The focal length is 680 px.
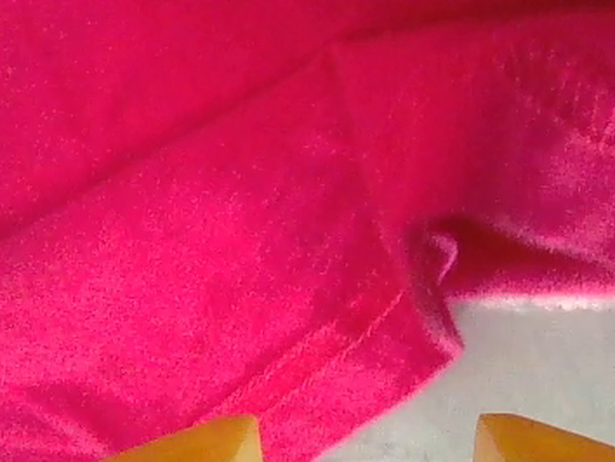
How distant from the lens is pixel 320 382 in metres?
0.134

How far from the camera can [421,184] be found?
4.18 inches

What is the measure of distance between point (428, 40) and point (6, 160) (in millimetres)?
99

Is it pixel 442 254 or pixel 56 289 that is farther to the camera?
pixel 56 289

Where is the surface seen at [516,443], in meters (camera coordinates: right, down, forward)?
(0.024, 0.025, 0.079)

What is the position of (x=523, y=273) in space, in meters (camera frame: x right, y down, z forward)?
(0.035, 0.007, 0.108)

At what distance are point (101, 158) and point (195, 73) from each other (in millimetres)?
30

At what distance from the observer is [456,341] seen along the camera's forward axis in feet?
0.392

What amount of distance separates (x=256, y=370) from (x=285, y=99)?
58 mm

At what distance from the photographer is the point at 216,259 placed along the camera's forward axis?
0.133 m

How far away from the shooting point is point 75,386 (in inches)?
6.33

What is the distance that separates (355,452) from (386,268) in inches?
1.89

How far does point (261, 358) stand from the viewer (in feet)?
0.457

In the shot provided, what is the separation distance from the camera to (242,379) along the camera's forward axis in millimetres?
143

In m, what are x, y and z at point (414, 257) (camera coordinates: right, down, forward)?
(0.018, 0.004, 0.113)

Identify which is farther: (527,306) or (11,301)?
(11,301)

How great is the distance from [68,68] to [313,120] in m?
0.053

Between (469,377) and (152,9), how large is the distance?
0.087 m

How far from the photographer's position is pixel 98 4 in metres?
0.124

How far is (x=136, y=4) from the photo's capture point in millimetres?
120
